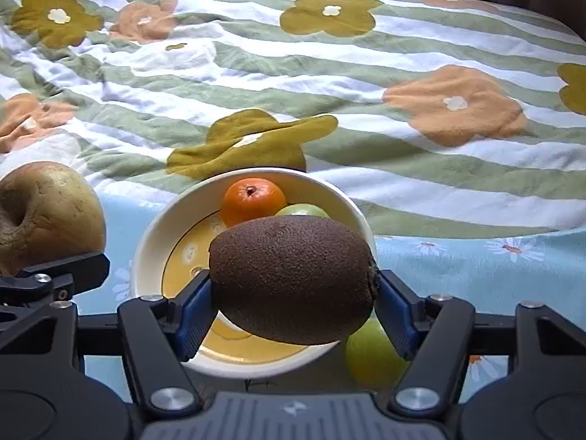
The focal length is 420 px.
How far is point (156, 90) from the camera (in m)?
0.933
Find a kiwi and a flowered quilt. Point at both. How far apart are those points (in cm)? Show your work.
Kiwi: at (294, 280), depth ≈ 12.2 cm
Flowered quilt: at (456, 118), depth ≈ 74.0 cm
Difference across the image ≈ 34.0 cm
Depth difference = 74.0 − 12.2 = 61.8 cm
Straight-line distance = √(difference across the image² + depth difference²) = √(34.0² + 61.8²) = 70.5 cm
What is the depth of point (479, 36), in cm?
96.2
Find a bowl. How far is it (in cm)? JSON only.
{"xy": [229, 353], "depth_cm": 29.8}
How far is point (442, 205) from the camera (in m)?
0.617
